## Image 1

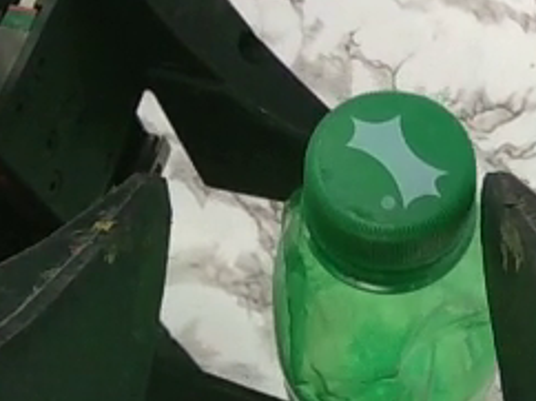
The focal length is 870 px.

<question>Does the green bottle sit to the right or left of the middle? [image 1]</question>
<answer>right</answer>
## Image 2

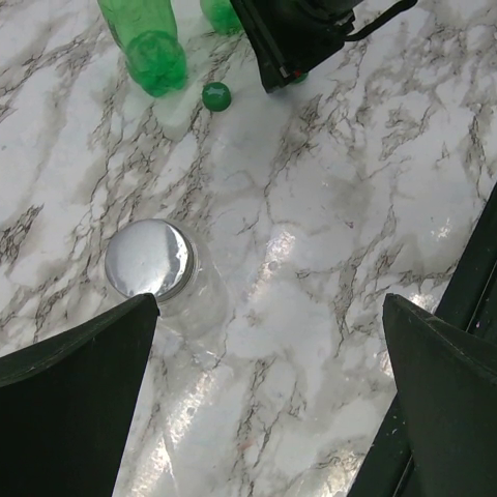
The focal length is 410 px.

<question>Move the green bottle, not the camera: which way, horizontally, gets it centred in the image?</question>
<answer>right</answer>
